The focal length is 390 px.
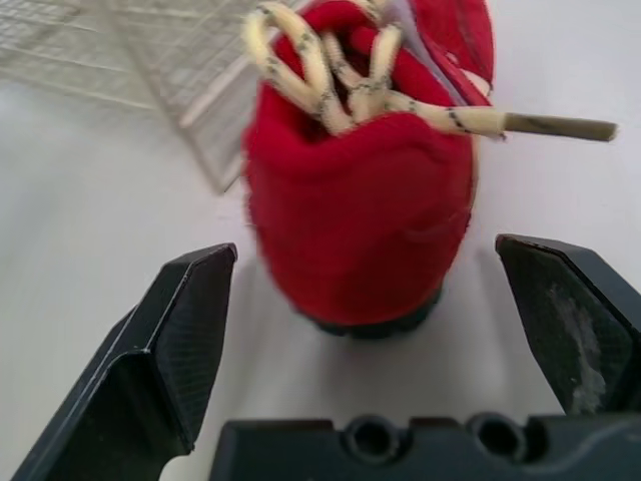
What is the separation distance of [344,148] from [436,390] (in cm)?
7.1

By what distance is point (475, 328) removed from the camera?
11.1 centimetres

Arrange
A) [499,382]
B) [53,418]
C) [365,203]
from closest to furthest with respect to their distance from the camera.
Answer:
[53,418]
[365,203]
[499,382]

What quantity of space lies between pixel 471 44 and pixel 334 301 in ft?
0.312

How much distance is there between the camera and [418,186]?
0.252 feet

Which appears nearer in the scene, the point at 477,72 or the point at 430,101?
the point at 430,101

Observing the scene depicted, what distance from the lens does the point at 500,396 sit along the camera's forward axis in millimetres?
100

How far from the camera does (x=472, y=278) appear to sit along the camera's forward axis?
0.389ft

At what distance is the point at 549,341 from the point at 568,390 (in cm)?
1.0

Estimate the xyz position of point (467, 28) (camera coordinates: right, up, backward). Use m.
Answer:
(0.047, 0.068, -0.124)

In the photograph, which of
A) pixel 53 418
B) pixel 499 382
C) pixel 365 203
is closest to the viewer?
pixel 53 418

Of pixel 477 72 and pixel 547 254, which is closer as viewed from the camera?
pixel 547 254

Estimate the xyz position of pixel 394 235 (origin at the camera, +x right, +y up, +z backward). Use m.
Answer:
(0.016, 0.001, -0.083)

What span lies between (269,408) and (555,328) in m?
0.075

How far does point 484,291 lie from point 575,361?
45 millimetres

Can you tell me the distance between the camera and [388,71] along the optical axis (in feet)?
0.260

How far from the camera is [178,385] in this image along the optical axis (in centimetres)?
6.8

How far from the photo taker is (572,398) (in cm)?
7.2

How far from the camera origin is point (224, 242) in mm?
143

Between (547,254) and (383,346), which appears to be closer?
(547,254)

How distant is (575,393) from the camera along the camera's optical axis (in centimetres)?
7.2

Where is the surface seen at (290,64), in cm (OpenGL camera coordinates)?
(-0.7, 3.9, -8.6)

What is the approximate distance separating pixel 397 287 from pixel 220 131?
4.45 inches
